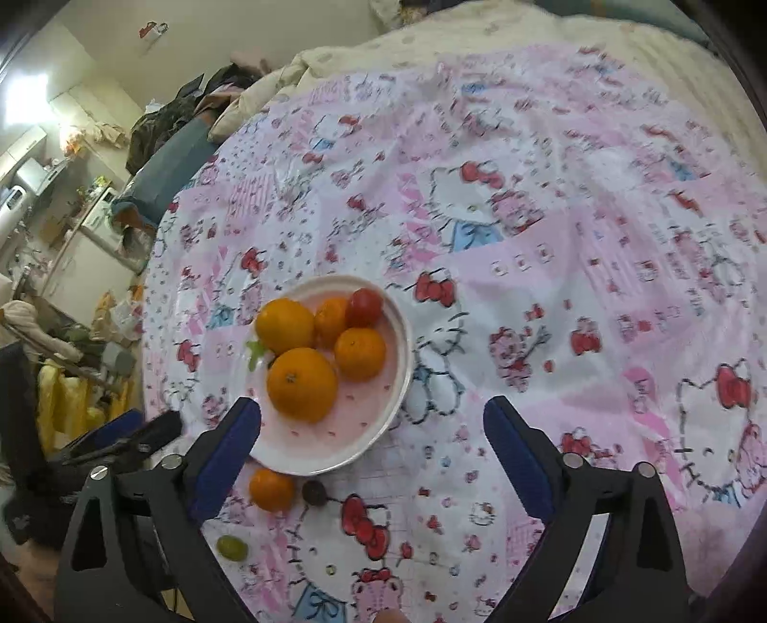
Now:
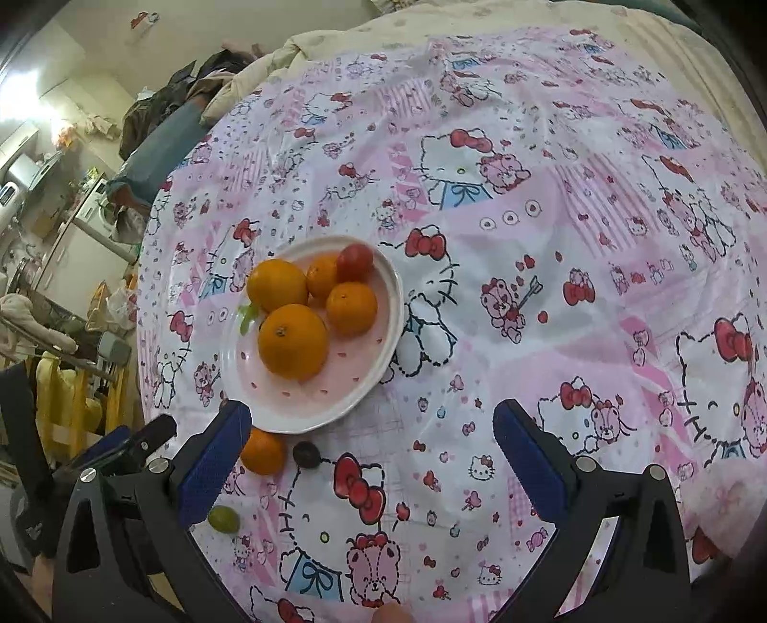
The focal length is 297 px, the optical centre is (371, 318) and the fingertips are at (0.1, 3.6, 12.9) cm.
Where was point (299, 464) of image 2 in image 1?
[307, 501]
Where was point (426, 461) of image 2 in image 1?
[430, 506]
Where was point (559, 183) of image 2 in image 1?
[571, 225]
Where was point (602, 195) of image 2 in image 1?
[614, 238]
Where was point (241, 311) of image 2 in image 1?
[249, 347]
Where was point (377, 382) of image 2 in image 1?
[384, 429]
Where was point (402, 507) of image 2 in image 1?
[406, 546]
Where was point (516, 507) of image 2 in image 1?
[513, 548]
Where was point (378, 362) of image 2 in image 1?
[386, 410]
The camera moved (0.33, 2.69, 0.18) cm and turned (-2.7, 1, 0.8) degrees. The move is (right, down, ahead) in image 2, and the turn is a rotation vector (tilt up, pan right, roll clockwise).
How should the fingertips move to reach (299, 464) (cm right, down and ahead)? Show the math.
Match in image 1: (307, 501)
Lens distortion: too large to triangulate
Estimated depth ≈ 21.6 cm
Right of the camera ≈ -5.9 cm
Down from the camera ≈ 11.9 cm
Offset = (right, down, depth) - fingertips = (-5.9, 11.9, 21.6) - (0.1, 3.6, 12.9) = (-6.0, 8.3, 8.7) cm
Would the fingertips close on that exact spot? no
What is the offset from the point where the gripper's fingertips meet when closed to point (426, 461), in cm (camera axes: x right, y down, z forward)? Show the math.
Match in image 1: (430, 506)
Lens distortion: too large to triangulate
Estimated depth ≈ 18.0 cm
Right of the camera ≈ 3.7 cm
Down from the camera ≈ 9.6 cm
Offset = (right, down, depth) - fingertips = (3.7, 9.6, 18.0) - (0.1, 3.6, 12.9) = (3.6, 6.0, 5.1) cm
Would the fingertips close on that exact spot? no
